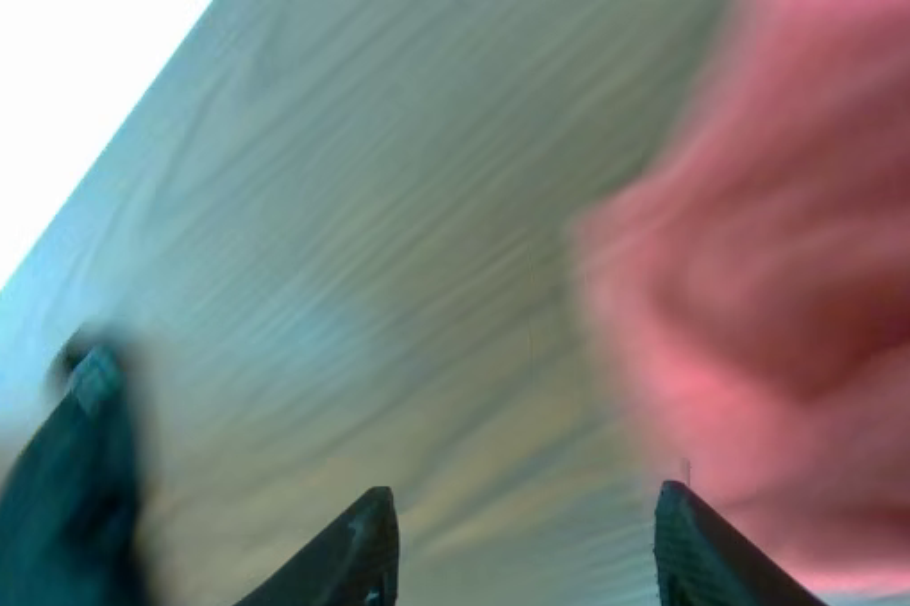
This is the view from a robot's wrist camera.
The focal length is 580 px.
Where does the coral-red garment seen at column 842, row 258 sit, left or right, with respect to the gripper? right
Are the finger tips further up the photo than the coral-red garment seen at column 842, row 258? no
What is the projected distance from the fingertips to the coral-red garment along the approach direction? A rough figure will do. 54 millimetres
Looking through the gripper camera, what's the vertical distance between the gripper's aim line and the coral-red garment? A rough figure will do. 29 millimetres up
